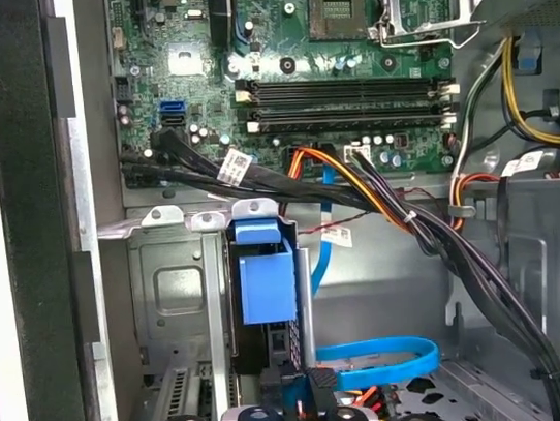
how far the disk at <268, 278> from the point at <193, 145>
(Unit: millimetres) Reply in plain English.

I'd say 156 mm.

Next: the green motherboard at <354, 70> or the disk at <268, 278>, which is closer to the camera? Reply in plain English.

The disk, it seems.

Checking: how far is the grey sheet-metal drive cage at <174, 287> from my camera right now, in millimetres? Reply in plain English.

Around 302 mm.

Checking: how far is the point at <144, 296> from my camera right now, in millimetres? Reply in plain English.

298 mm.

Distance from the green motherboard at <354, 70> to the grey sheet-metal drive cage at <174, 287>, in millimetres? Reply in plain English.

Roughly 207 mm in a straight line.

